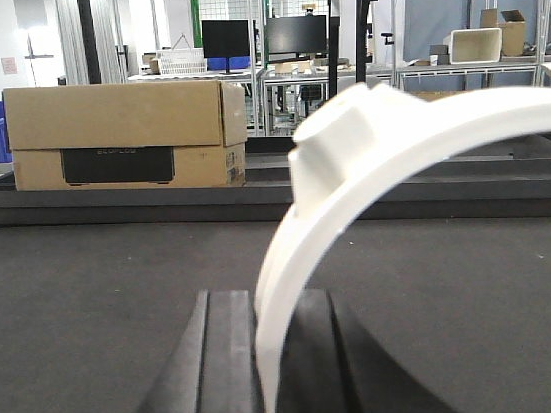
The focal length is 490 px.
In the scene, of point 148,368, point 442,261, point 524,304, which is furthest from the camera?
point 442,261

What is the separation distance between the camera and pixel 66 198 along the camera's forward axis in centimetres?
103.0

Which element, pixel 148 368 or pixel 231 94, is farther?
pixel 231 94

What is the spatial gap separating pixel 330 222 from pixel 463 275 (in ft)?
2.428

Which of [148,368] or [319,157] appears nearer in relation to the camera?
[319,157]

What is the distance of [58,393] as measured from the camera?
1.828 feet

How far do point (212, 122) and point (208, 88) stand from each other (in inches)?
2.62

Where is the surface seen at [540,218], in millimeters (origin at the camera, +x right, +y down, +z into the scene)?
(496, 22, 949)

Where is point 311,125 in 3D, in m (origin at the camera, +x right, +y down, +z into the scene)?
(0.006, -0.014, 0.086)

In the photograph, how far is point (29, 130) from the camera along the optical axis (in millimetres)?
1022

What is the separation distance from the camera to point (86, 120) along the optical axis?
3.294 ft

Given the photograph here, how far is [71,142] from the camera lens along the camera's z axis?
3.349 ft

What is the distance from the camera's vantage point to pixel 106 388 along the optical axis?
0.560 metres

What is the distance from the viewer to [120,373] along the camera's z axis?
58.4 centimetres

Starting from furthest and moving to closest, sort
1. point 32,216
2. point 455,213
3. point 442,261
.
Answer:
1. point 32,216
2. point 455,213
3. point 442,261

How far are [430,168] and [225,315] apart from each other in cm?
106.9

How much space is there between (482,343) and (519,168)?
584 mm

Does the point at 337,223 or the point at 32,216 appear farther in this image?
the point at 32,216

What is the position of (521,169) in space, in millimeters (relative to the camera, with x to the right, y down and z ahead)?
(517, -78, 1060)

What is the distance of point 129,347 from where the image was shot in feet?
2.072

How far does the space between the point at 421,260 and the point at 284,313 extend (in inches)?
30.31

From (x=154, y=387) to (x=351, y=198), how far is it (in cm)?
4.5

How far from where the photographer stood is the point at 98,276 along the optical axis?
0.823m
